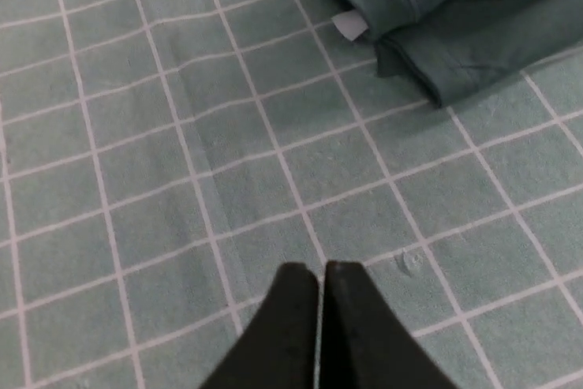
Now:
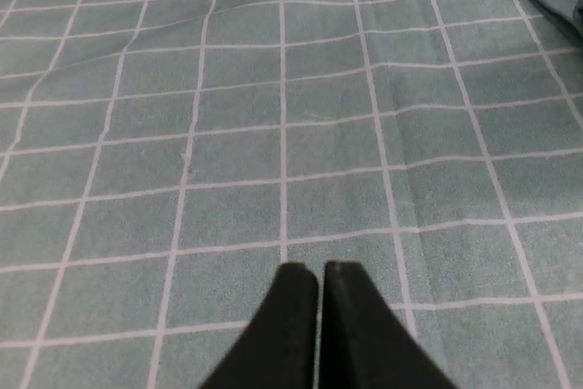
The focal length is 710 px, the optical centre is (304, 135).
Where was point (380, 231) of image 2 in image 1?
[182, 181]
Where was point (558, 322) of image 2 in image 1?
[318, 223]
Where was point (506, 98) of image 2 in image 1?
[265, 37]
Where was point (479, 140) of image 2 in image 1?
[248, 81]
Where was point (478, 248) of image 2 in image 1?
[257, 179]
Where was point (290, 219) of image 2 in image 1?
[107, 187]
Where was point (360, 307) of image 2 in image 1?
on the gripper
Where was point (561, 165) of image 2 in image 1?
[311, 93]
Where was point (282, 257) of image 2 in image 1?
[107, 222]
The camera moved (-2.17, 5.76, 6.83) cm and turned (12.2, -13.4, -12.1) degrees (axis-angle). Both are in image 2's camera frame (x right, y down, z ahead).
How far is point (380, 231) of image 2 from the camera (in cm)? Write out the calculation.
Match in image 1: (182, 181)
Lens distortion: small
Without the rotation = (182, 181) rotated by (-12.2, 13.4, 12.1) degrees = (324, 325)
Disparity in y = 325 − 231 = 94 px
Pixels from centre = 325 − 135 = 190 px
Depth = (focal length × move down − pixels from centre × move ahead) / disparity = (710 × 5.76 − 190 × 6.83) / 94 = (4089.6 − 1297.7) / 94 = 2791.9 / 94 = 29.7 cm
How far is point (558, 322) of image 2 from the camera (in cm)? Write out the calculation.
Match in image 1: (318, 223)
Lens distortion: small
Without the rotation = (318, 223) rotated by (-12.2, 13.4, 12.1) degrees = (455, 408)
Disparity in x = 455 − 558 = -103 px
Pixels from centre = 455 − 304 = 151 px
Depth = (focal length × move right − pixels from centre × move ahead) / disparity = (710 × (-2.17) − 151 × 6.83) / (-103) = (-1540.7 − 1031.33) / (-103) = -2572.03 / (-103) = 25.0 cm
